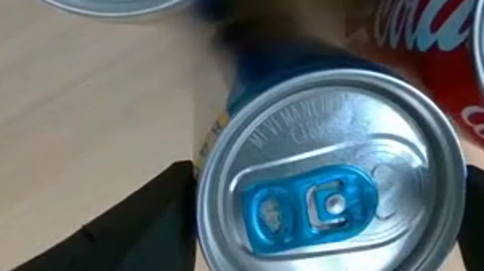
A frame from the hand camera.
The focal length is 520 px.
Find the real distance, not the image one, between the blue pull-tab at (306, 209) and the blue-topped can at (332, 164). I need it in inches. 0.4 inches
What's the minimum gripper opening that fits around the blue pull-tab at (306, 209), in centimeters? 1.3 centimeters
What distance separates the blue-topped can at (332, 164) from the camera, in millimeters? 97 millimeters
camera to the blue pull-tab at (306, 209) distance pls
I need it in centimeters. 9.6 centimeters
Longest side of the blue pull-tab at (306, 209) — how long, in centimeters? 2.5 centimeters
